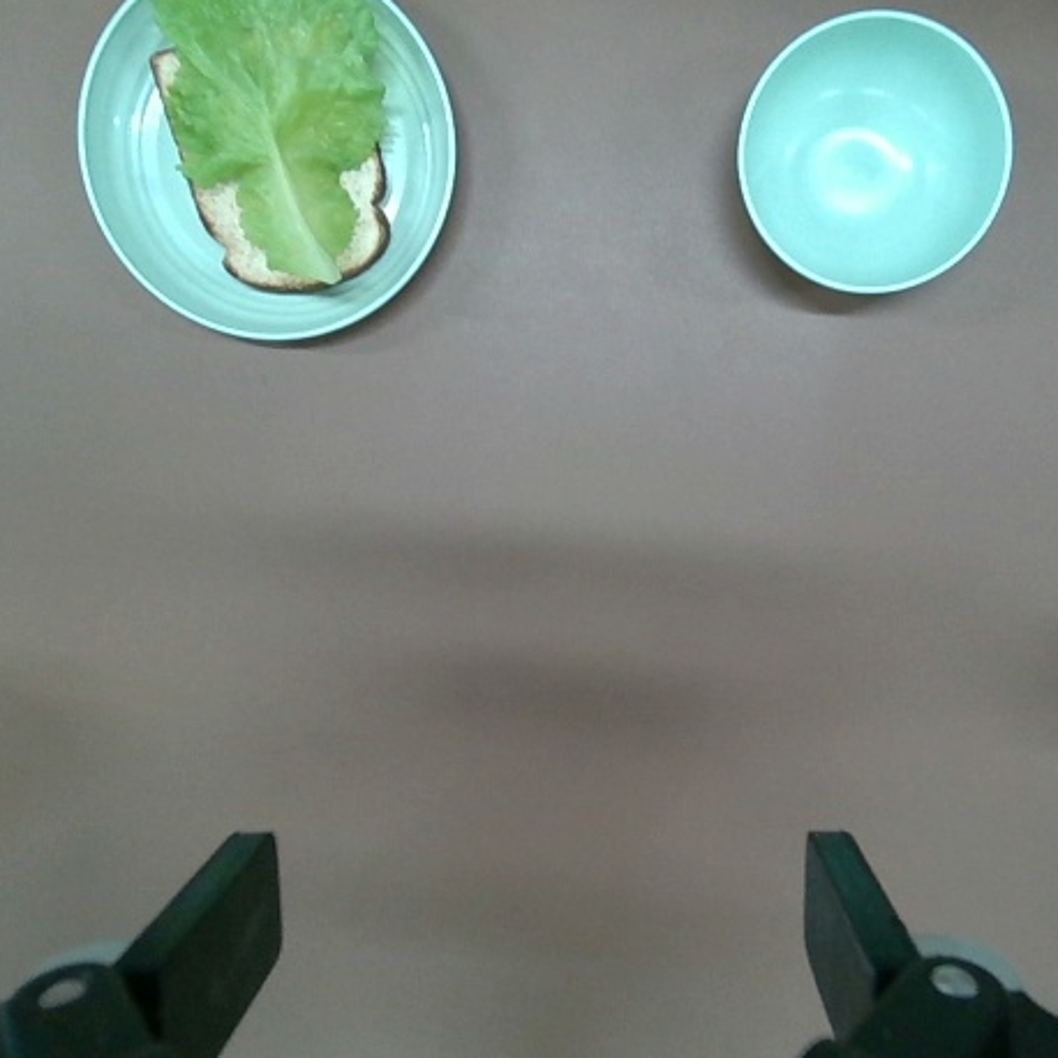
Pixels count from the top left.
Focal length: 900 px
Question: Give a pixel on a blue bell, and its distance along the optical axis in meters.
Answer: This photo doesn't show any blue bell.

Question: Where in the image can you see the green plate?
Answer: (121, 206)

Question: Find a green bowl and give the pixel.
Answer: (872, 151)

